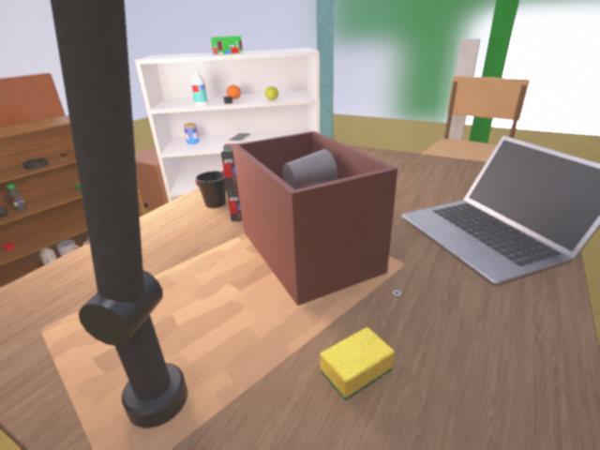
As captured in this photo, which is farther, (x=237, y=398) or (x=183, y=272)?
(x=183, y=272)

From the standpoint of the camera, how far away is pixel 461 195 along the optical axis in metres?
1.015

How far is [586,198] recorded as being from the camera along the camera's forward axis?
0.720 m

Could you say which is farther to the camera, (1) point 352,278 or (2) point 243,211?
(2) point 243,211

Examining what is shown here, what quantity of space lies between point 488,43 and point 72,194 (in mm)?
2758

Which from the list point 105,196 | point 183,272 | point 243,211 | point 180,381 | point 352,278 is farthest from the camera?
point 243,211

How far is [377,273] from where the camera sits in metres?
0.700

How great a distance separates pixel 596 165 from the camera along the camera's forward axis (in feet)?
2.357

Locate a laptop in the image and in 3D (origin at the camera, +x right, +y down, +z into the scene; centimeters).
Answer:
(518, 213), at (50.7, -2.7, 82.8)

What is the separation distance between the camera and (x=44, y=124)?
5.882 ft

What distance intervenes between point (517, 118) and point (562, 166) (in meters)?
1.593

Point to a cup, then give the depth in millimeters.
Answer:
(310,170), 724 millimeters

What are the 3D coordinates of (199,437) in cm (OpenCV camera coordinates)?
(-12.4, 26.2, 44.1)

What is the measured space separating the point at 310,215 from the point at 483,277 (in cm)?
37.2

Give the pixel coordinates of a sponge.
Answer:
(356, 363)

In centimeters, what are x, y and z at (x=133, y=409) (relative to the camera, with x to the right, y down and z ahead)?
(-20.4, 22.6, 43.9)

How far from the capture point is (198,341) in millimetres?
575

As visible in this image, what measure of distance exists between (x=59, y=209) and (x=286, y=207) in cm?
203.1

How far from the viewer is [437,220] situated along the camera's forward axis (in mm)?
868

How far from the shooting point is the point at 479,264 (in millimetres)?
707
